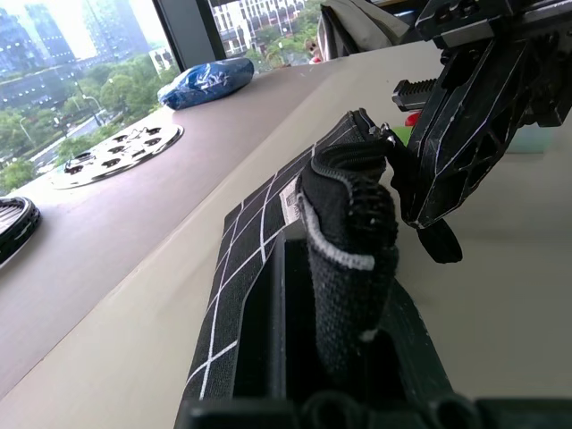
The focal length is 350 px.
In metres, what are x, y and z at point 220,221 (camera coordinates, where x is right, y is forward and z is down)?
(-0.048, 0.263, 0.002)

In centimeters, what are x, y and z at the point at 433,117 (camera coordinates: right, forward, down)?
(5.4, 12.7, -3.7)

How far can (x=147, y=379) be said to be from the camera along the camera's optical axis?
157 millimetres

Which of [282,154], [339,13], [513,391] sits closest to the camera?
[513,391]

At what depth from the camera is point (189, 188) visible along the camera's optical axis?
33.4cm

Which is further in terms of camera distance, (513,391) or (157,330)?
(157,330)

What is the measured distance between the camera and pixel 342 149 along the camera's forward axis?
0.334ft

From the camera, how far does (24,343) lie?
0.660 feet

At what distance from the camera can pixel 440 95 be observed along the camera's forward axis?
0.131 metres

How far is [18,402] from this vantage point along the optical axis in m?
0.165

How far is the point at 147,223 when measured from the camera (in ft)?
0.958

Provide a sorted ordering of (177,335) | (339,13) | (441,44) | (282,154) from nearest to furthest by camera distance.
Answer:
(441,44), (177,335), (282,154), (339,13)

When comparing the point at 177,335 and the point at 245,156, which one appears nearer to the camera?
the point at 177,335

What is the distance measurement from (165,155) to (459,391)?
1.347 ft

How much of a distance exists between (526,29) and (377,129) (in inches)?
2.32

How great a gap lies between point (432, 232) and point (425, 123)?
43 mm

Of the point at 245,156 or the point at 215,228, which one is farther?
the point at 245,156

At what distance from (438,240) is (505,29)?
0.080 metres

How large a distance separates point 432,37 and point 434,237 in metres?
0.082

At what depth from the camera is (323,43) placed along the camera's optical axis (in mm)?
805

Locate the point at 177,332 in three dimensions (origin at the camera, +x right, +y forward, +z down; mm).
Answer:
(-54, 176, 57)

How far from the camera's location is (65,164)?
50.9cm

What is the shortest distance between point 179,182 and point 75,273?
13.3 centimetres
